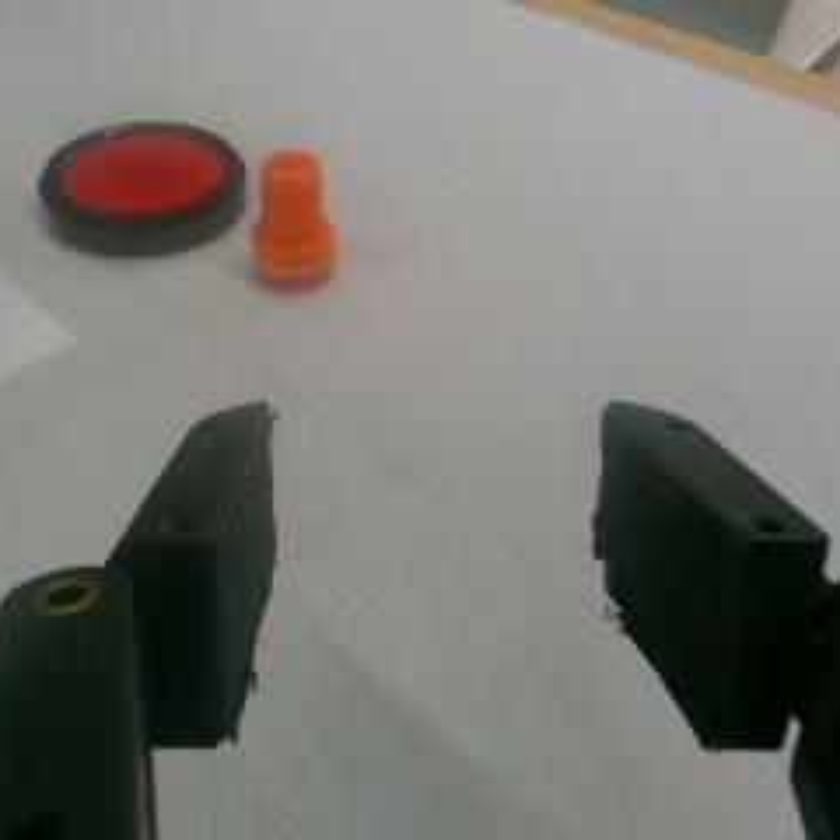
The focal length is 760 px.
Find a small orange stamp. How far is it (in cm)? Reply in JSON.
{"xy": [295, 222], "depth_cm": 22.6}
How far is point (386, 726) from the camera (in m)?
0.148
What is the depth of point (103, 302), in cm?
23.2
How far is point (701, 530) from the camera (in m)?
0.075
